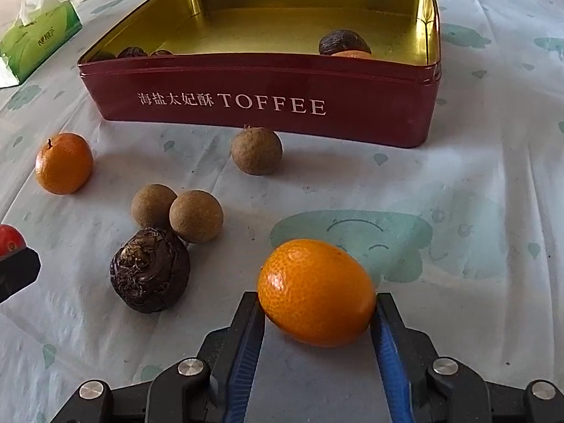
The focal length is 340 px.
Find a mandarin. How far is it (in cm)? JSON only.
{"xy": [317, 292], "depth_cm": 10.1}
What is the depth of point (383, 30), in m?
0.25
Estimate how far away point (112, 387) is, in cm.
11.4
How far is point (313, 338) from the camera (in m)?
0.10
